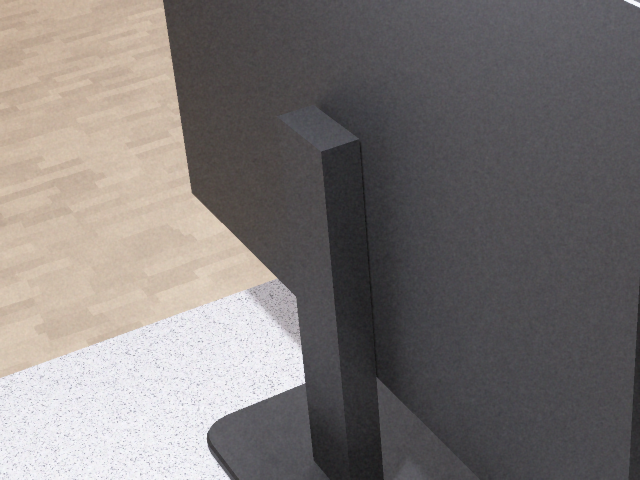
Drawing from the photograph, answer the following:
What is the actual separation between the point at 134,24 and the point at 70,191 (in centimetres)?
96.9

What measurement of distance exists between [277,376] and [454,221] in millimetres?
377

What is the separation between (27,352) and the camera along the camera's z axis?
8.488ft

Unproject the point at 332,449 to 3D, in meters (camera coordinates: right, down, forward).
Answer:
(0.008, 0.140, 0.905)

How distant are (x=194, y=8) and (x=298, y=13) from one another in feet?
0.566

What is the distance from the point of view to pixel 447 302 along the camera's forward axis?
2.434 feet

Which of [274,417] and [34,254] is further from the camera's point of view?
[34,254]

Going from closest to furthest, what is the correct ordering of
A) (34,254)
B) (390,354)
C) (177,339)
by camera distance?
1. (390,354)
2. (177,339)
3. (34,254)

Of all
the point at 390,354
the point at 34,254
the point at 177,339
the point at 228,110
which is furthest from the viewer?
the point at 34,254

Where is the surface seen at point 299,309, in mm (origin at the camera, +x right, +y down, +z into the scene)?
(-13, 45, 876)

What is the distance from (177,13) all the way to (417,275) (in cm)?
32.6

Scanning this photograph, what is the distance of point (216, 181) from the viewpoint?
1.025 meters

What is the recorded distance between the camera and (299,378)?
1.044 m

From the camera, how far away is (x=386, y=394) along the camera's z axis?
1003mm

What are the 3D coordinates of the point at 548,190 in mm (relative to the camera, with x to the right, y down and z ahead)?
(104, -23, 614)

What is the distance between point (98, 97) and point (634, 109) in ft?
10.139

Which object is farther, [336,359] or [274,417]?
[274,417]

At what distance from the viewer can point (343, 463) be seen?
0.895 m

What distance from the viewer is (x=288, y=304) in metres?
1.131

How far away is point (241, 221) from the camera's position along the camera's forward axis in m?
1.003

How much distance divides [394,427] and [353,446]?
3.76 inches

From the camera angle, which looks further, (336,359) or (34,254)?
(34,254)

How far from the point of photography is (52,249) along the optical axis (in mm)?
2901
